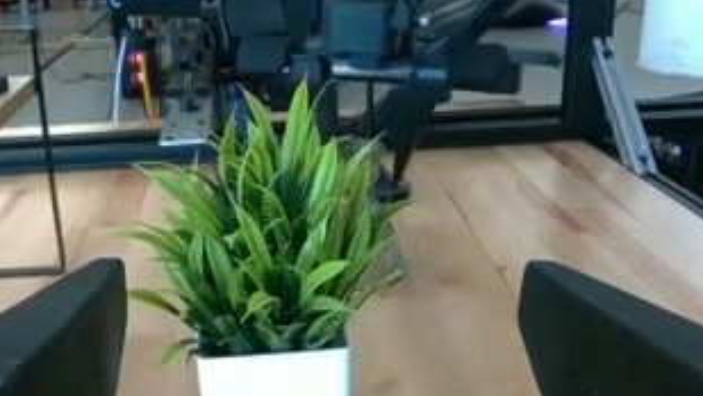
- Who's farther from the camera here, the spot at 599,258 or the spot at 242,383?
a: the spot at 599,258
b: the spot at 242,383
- a
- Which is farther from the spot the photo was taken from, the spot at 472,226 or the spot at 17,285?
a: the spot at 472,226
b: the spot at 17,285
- a
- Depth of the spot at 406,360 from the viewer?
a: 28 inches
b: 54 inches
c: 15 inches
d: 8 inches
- c
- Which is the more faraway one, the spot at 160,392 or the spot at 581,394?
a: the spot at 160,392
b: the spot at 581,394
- a
